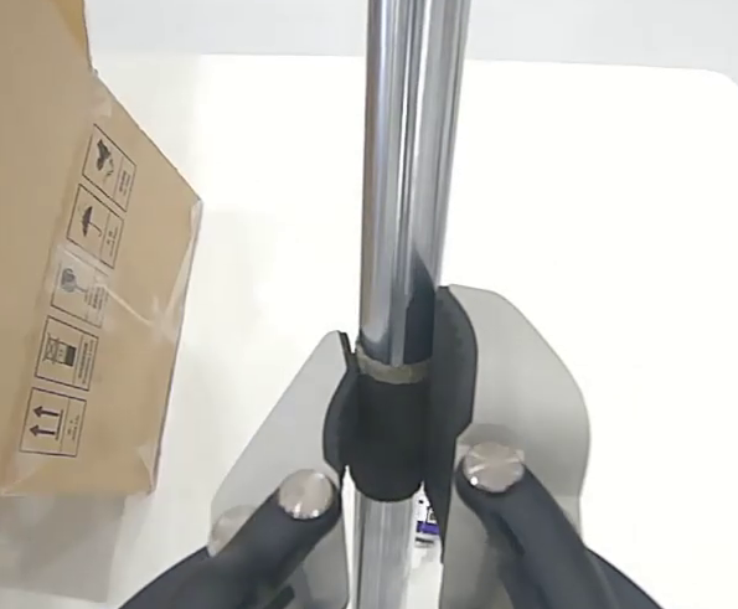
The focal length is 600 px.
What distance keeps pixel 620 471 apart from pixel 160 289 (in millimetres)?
348

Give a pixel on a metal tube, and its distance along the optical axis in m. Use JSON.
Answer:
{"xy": [416, 60], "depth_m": 0.089}

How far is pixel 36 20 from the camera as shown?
0.912 ft

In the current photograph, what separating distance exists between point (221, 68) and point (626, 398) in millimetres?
433

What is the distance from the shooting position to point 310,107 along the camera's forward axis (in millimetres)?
508

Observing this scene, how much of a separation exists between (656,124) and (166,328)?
414 mm

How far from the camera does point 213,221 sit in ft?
1.619

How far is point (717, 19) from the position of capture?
119.1 centimetres

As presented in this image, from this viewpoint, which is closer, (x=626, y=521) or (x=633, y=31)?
(x=626, y=521)

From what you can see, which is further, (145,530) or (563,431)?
(145,530)

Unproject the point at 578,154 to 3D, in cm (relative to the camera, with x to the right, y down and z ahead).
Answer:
(16.6, -11.6, 46.5)

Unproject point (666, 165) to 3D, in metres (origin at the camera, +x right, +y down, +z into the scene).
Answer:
(0.235, -0.107, 0.453)

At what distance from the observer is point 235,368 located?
1.508 ft

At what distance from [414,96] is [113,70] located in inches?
21.35

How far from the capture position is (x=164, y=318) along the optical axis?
445 mm

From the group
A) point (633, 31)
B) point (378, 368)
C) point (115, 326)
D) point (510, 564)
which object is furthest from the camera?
point (633, 31)

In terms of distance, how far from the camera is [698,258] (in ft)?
1.414

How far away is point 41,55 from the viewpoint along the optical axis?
28.7cm
